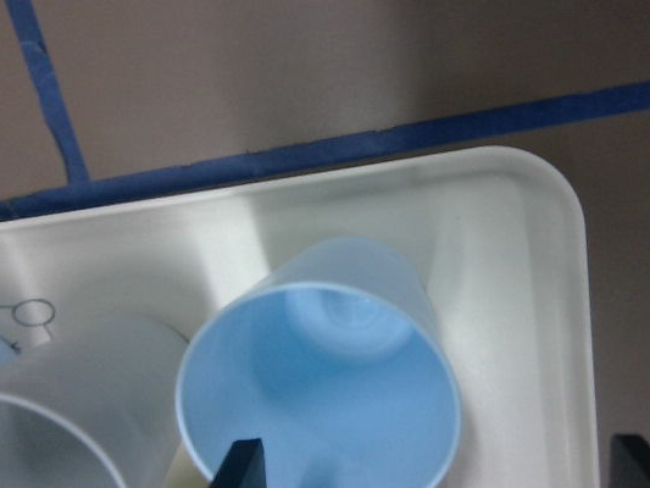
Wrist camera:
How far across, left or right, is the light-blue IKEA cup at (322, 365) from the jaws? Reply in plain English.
4.0 centimeters left, more or less.

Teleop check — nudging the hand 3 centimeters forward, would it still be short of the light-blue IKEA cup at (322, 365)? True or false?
True

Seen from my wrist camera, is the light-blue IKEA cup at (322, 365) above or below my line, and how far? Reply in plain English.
Roughly 0.3 centimeters up.

